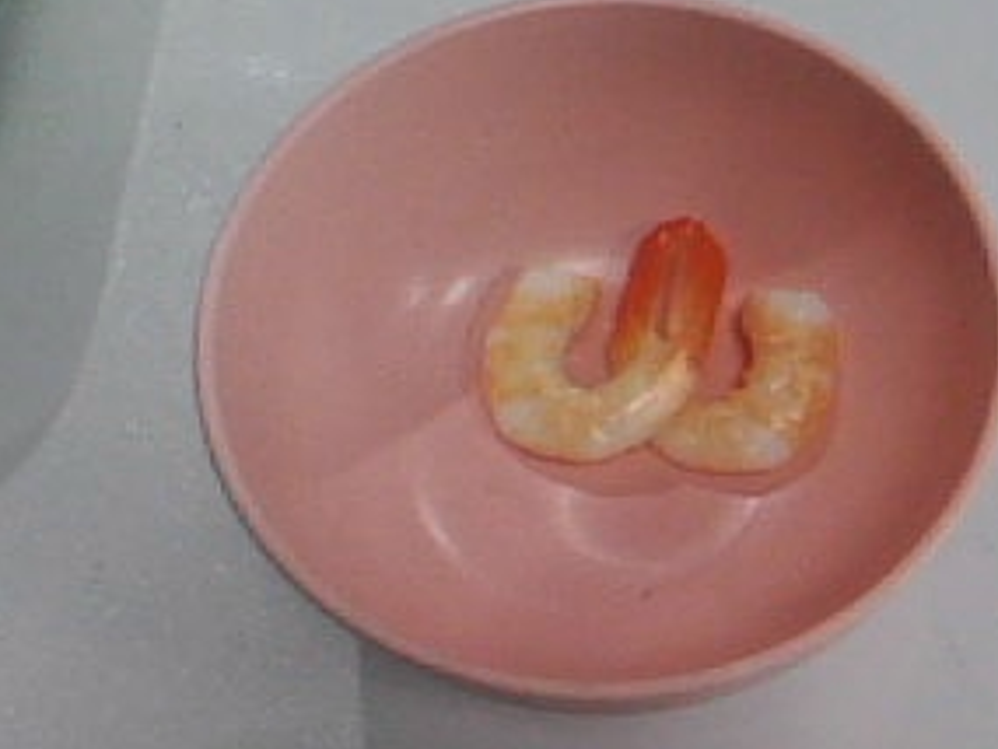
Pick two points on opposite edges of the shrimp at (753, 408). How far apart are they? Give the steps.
True size ≈ 4.0 cm
Opposite edges: (712, 471), (824, 302)
Size in pixels = √((824 - 712)² + (471 - 302)²) = 203 px
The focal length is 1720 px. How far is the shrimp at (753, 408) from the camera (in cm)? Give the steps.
Distance = focal length · true size / size in pixels = 1720 · 4.0 / 203 = 33.9 cm
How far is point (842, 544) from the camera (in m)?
0.310
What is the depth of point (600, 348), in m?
0.339
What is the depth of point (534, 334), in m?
0.335
